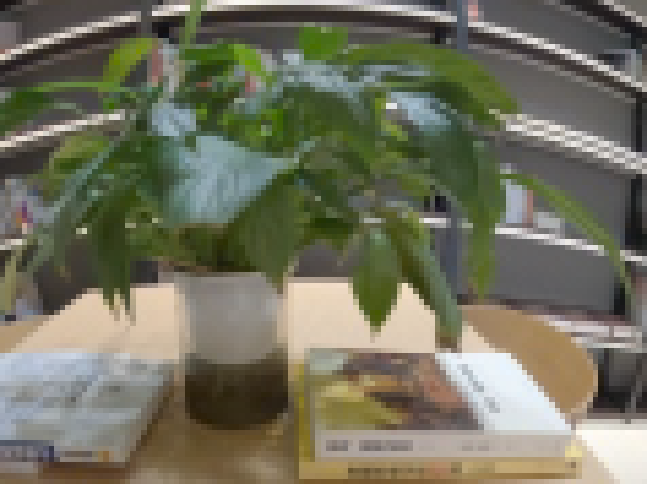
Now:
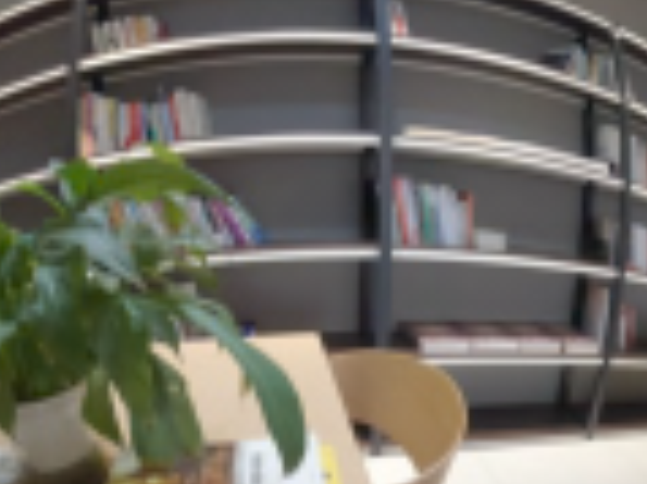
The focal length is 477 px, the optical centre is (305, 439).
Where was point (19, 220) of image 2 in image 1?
hidden
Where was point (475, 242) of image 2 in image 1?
[534, 222]
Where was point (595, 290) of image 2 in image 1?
[639, 280]
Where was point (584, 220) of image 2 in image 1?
[632, 212]
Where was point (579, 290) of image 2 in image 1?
[620, 281]
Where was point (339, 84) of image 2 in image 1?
hidden
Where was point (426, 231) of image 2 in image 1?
hidden
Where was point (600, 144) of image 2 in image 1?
out of view
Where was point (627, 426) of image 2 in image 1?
out of view
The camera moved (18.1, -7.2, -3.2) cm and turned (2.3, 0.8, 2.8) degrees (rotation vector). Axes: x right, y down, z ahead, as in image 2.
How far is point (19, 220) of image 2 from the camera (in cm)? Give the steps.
In image 1: hidden, so can't triangulate
Estimated depth: about 161.0 cm
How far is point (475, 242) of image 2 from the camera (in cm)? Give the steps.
In image 1: (534, 222)
Lens distortion: too large to triangulate
Estimated depth: about 168.1 cm
